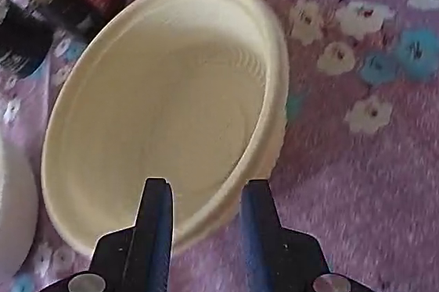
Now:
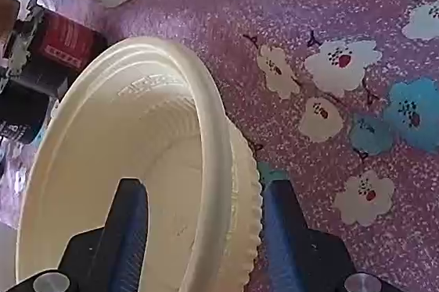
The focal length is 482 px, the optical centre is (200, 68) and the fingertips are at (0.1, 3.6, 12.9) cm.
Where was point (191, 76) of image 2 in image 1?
[256, 7]
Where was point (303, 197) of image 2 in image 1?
[318, 117]
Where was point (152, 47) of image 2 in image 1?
out of view
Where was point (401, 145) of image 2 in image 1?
[401, 77]
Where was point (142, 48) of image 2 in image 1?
out of view
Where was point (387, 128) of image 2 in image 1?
[393, 63]
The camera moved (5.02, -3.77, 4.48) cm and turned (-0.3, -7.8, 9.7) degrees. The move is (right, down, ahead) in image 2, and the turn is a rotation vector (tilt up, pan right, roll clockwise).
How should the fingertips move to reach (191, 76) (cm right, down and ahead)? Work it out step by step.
In image 1: (256, 7)
Lens distortion: small
Without the rotation = (256, 7) rotated by (0.3, 7.8, -9.7) degrees = (312, -11)
Disparity in x = 312 - 191 = 121 px
Pixels from centre = 312 - 200 = 112 px
Depth = (focal length * move right - pixels from centre * move ahead) / disparity = (482 * 5.02 - 112 * 4.48) / 121 = (2419.64 - 501.76) / 121 = 1917.88 / 121 = 15.9 cm
Right of the camera = (x - centre x) * depth / focal length = (191 - 200) * 15.9 / 482 = -0.3 cm
Down from the camera = (y - centre y) * depth / focal length = (76 - 68) * 15.9 / 482 = 0.3 cm
Offset = (right, down, depth) - fingertips = (-0.3, 0.3, 15.9) - (0.1, 3.6, 12.9) = (-0.4, -3.3, 3.0) cm
Is that point where the fingertips would close? no
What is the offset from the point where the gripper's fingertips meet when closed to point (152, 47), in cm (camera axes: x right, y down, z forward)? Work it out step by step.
In image 1: out of view, so can't triangulate
Depth ≈ 18.5 cm
Right of the camera = (x - centre x) * depth / focal length = (152 - 200) * 18.5 / 482 = -1.8 cm
Down from the camera = (y - centre y) * depth / focal length = (47 - 68) * 18.5 / 482 = -0.8 cm
Offset = (right, down, depth) - fingertips = (-1.8, -0.8, 18.5) - (0.1, 3.6, 12.9) = (-1.9, -4.4, 5.6) cm
Is that point where the fingertips would close? no
